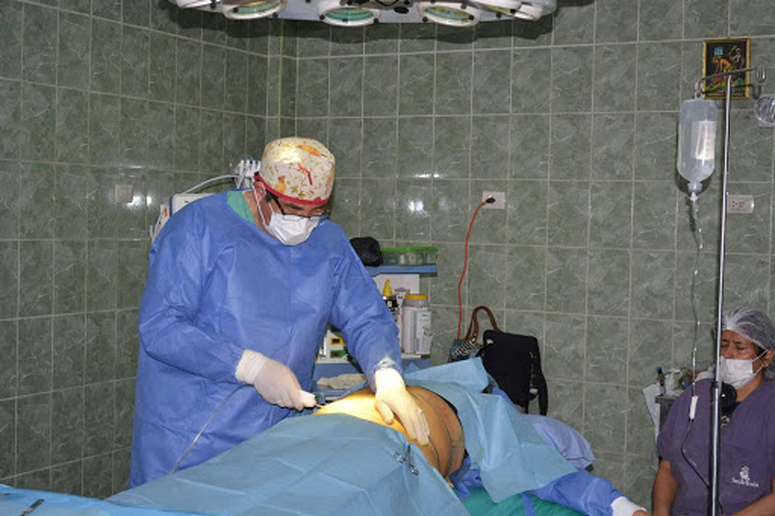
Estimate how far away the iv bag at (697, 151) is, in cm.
251.6
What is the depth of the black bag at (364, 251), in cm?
415.2
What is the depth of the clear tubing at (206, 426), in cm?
238.7
